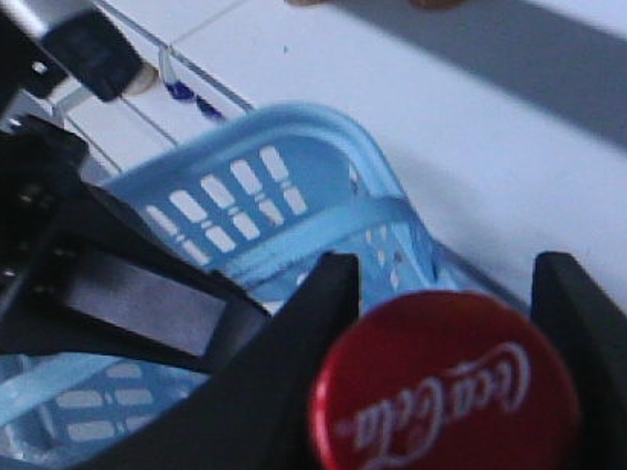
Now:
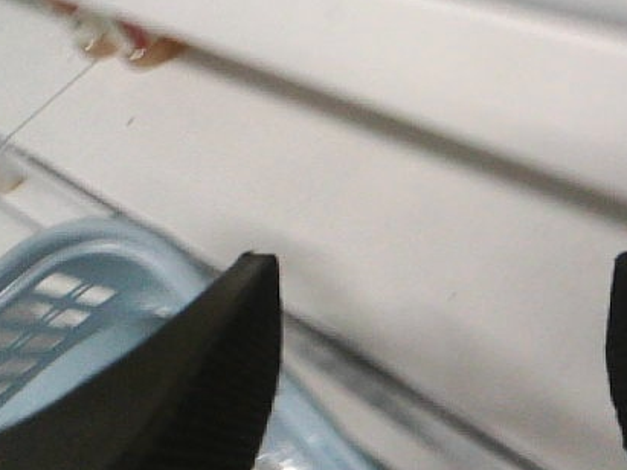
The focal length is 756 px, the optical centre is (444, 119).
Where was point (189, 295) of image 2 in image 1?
[385, 193]
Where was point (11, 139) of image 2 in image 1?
[174, 46]
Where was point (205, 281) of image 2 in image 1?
[396, 185]
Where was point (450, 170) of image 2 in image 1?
[584, 144]
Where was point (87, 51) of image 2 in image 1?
out of view
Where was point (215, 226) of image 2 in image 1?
hidden
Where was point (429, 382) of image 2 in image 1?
hidden
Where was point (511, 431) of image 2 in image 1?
hidden
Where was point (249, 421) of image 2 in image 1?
on the gripper
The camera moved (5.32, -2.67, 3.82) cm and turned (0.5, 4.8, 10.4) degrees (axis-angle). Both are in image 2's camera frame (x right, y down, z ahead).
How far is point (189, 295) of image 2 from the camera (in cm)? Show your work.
In image 1: (385, 193)
Lens distortion: small
Without the rotation = (385, 193) rotated by (-0.5, -4.8, -10.4) degrees = (336, 216)
Disparity in x = 336 - 189 = 147 px
Pixels from centre = 336 - 444 = -108 px
Depth = (focal length * move right - pixels from centre * move ahead) / disparity = (756 * 5.32 - (-108) * 3.82) / 147 = (4021.92 - (-412.56)) / 147 = 4434.48 / 147 = 30.2 cm
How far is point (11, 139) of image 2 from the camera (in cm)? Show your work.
In image 1: (174, 46)
Lens distortion: small
Without the rotation = (174, 46) rotated by (-0.5, -4.8, -10.4) degrees = (92, 108)
Disparity in x = 92 - 11 = 81 px
Pixels from centre = 92 - 444 = -352 px
Depth = (focal length * move right - pixels from centre * move ahead) / disparity = (756 * 5.32 - (-352) * 3.82) / 81 = (4021.92 - (-1344.64)) / 81 = 5366.56 / 81 = 66.3 cm
